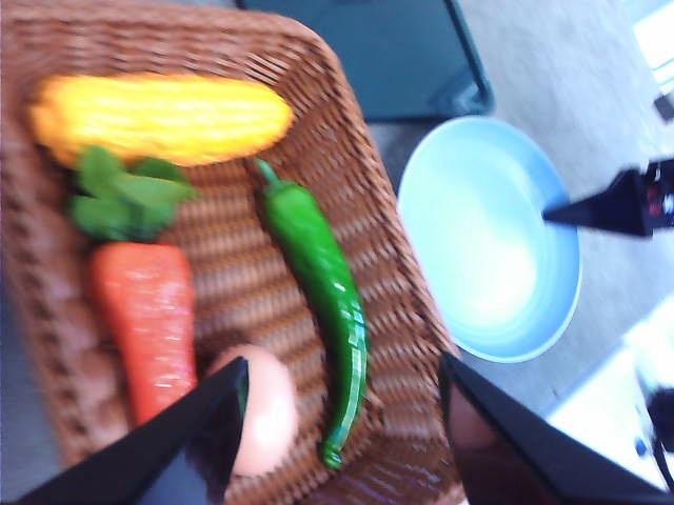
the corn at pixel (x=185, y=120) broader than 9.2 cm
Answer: no
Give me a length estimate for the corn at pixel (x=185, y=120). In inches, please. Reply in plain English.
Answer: At full length, the corn at pixel (x=185, y=120) measures close to 5.3 in.
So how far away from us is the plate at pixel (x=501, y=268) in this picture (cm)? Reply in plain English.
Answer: The camera is separated from the plate at pixel (x=501, y=268) by 43.6 cm.
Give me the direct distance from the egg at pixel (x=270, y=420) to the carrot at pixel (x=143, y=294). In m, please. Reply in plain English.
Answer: The actual distance between the egg at pixel (x=270, y=420) and the carrot at pixel (x=143, y=294) is close to 0.080 m.
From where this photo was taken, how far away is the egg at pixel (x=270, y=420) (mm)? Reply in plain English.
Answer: The distance from the camera to the egg at pixel (x=270, y=420) is 220 mm.
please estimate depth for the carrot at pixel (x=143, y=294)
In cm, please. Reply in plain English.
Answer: Seen from the camera, the carrot at pixel (x=143, y=294) lies at a depth of 21.0 cm.
